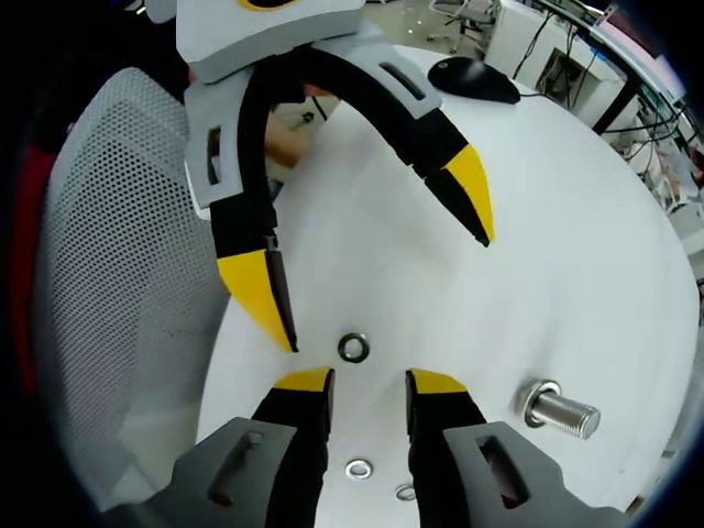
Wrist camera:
### Is the spot at pixel (253,207) more remote from the camera than the spot at pixel (453,305)? Answer in JSON.
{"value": false}

### Range to the spot at pixel (391,433) (meters)? Answer in JSON.
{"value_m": 0.121}

### Tell me how far it is between the spot at pixel (391,433) and the spot at pixel (442,353). (Unit: meters) Answer in JSON.
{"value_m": 0.062}

